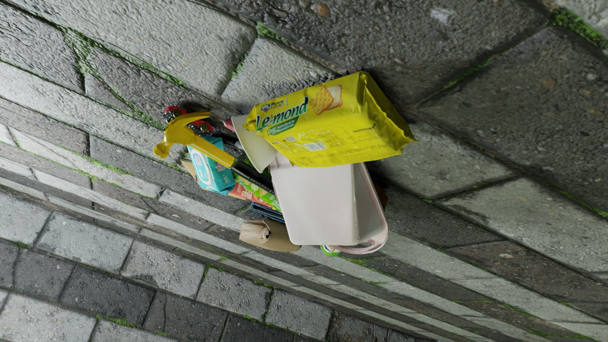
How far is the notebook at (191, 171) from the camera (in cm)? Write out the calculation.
Edge pixels: (181, 163), (250, 195)
Physical span across the view ≈ 21.7 cm
Span in the image = sqrt((250 - 181)^2 + (195 - 163)^2) = 76 px
Focal length ≈ 440 px
Depth = focal length * physical span / span in the image = 440 * 21.7 / 76 = 125.6 cm
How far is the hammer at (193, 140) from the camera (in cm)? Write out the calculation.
Edge pixels: (153, 148), (273, 188)
Physical span across the view ≈ 26.2 cm
Span in the image = sqrt((273 - 153)^2 + (188 - 148)^2) = 126 px
Depth = focal length * physical span / span in the image = 440 * 26.2 / 126 = 91.5 cm
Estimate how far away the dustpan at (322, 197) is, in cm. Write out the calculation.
Edge pixels: (278, 202), (380, 202)
Physical span across the view ≈ 21.1 cm
Span in the image = 380 - 278 = 102 px
Depth = focal length * physical span / span in the image = 440 * 21.1 / 102 = 91.0 cm
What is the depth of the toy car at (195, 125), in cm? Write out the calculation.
Edge pixels: (163, 110), (213, 130)
Physical span across the view ≈ 11.0 cm
Span in the image = sqrt((213 - 163)^2 + (130 - 110)^2) = 54 px
Depth = focal length * physical span / span in the image = 440 * 11.0 / 54 = 89.6 cm
